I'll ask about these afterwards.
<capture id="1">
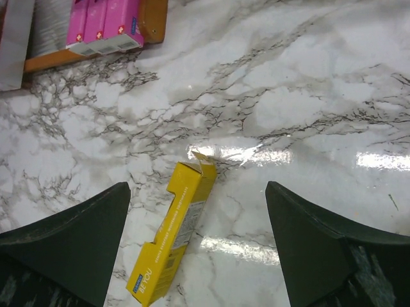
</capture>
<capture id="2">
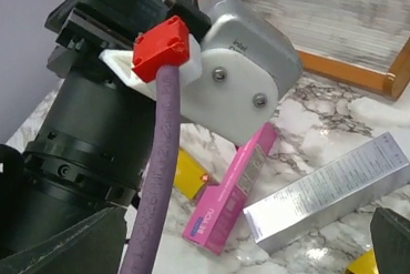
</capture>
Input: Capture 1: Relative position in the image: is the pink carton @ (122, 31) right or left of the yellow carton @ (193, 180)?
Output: Left.
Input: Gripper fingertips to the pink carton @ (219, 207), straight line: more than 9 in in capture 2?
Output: Yes.
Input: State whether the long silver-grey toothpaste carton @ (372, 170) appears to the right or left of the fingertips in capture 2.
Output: Right.
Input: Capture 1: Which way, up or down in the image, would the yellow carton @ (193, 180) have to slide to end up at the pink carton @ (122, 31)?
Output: Up.
